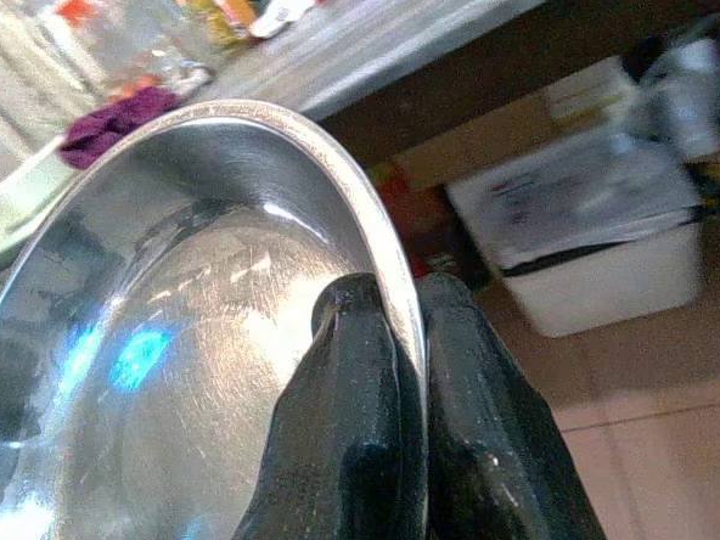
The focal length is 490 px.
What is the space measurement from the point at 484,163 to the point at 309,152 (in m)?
0.922

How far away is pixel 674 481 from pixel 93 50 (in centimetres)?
132.8

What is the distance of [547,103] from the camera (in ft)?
2.948

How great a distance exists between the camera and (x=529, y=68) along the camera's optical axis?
0.397 m

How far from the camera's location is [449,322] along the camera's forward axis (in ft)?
0.249

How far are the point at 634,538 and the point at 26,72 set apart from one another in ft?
4.795

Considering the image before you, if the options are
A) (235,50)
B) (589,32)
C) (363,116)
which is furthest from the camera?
(235,50)

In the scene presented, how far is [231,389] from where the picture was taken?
13.6 cm

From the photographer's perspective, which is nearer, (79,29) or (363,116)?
(363,116)

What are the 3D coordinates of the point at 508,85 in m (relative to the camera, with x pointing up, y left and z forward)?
(0.155, -0.126, 0.410)

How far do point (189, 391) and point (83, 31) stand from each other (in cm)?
113.2

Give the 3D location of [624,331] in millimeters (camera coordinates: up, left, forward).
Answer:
(-112, -486, 896)

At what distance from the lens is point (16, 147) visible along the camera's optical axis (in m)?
1.224

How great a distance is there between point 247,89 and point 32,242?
19.45 inches

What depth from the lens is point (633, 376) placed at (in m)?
0.844

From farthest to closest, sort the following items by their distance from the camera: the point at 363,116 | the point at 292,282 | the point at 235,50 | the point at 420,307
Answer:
the point at 235,50, the point at 363,116, the point at 292,282, the point at 420,307

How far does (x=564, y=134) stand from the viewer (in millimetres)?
911

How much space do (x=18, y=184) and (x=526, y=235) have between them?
78.2 cm

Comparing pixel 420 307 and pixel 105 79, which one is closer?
pixel 420 307

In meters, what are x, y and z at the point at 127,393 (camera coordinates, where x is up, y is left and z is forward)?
(-0.041, 0.077, 0.162)

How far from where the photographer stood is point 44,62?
1.065 m

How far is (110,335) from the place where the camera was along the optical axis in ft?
0.555

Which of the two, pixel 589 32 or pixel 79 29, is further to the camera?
pixel 79 29
